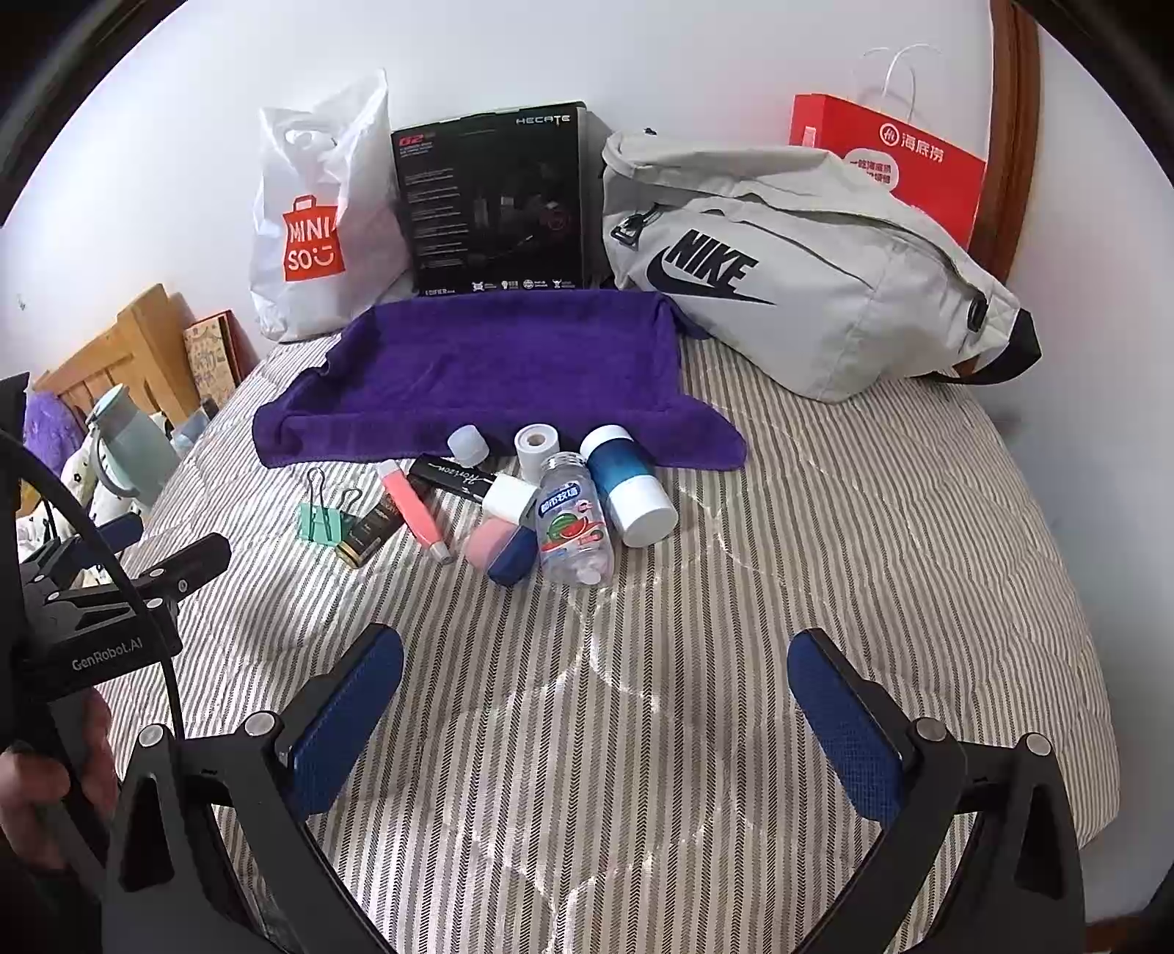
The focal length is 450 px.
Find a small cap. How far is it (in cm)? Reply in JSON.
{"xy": [467, 442], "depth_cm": 29.1}
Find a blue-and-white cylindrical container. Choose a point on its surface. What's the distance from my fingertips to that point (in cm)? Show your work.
Where the fingertips would meet: pixel (599, 624), depth ≈ 12.9 cm
Blue-and-white cylindrical container: pixel (642, 511), depth ≈ 24.7 cm
Ahead = object depth - fingertip depth = 24.7 - 12.9 = 11.8 cm
Right of the fingertips ≈ 2.4 cm
Down from the fingertips ≈ -3.0 cm
Straight-line distance = sqrt(ahead^2 + right^2 + down^2) = sqrt(11.8^2 + 2.4^2 + (-3.0)^2) = 12.4 cm
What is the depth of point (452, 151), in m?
0.36
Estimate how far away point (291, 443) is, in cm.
31.9
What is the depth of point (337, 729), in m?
0.07
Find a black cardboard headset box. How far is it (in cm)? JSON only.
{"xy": [491, 187], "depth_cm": 39.5}
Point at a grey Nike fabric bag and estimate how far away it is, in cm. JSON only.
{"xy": [833, 282], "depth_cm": 28.0}
